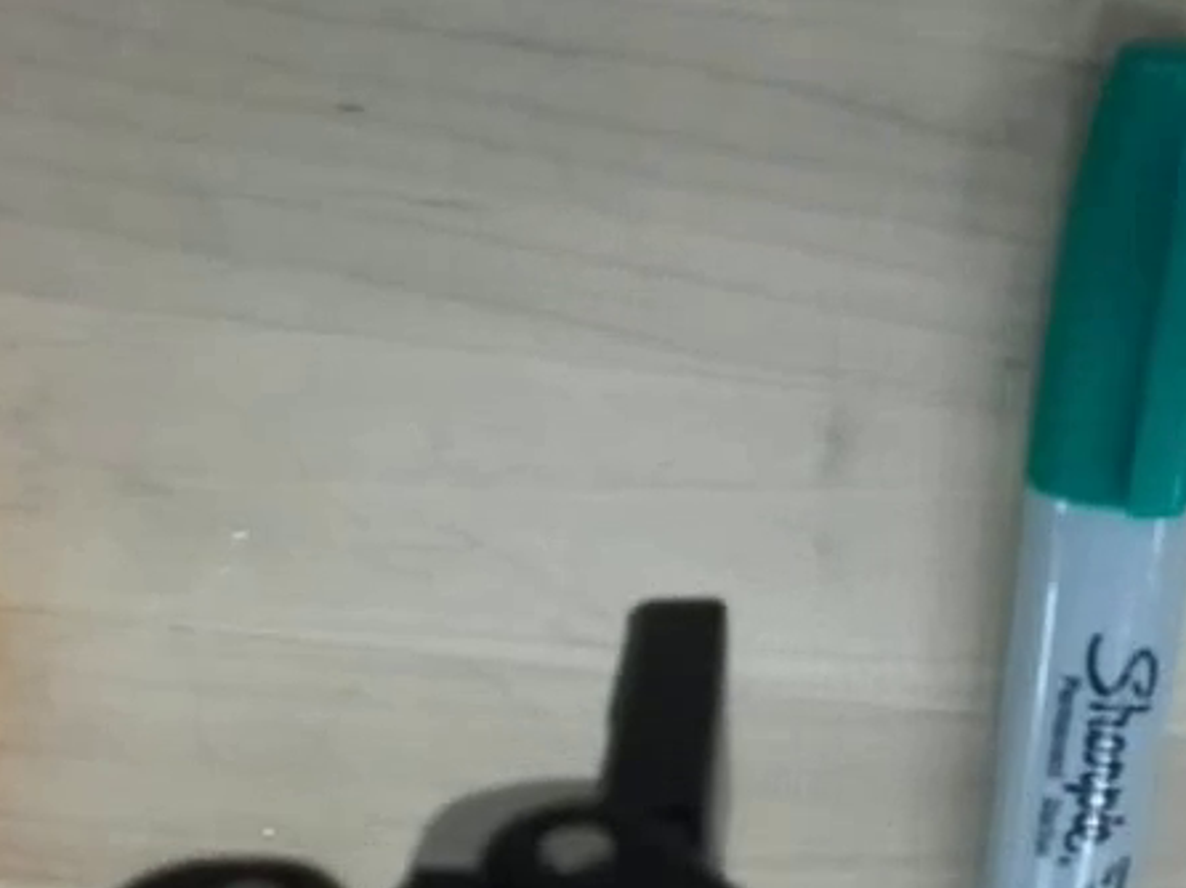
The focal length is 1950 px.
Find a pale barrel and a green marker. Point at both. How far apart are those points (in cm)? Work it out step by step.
Pale barrel: pixel (1096, 751), depth ≈ 24.3 cm
Green marker: pixel (1120, 514), depth ≈ 22.8 cm
Gap across the image ≈ 3.0 cm
Depth gap = 24.3 - 22.8 = 1.5 cm
Distance = √(gap across the image² + depth gap²) = √(3.0² + 1.5²) = 3.4 cm
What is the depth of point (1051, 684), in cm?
24.0
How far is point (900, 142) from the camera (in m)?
0.221
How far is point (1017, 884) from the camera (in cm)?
25.3
